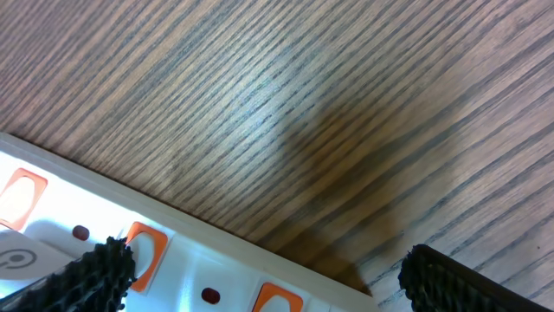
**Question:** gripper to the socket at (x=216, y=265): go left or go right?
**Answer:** left

